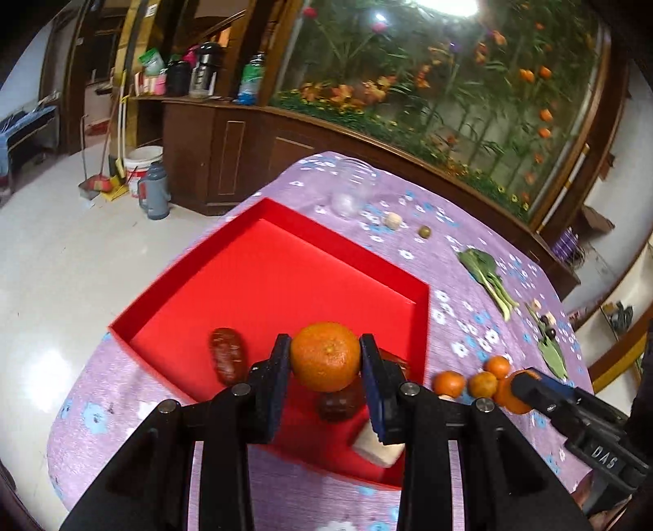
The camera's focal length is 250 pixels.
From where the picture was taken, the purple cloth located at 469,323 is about 320 mm away.
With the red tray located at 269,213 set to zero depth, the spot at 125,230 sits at 870 mm.
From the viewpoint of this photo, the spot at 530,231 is 1182 mm away.
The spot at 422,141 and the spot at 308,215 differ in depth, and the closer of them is the spot at 308,215.
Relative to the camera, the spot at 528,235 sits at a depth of 1188 mm.
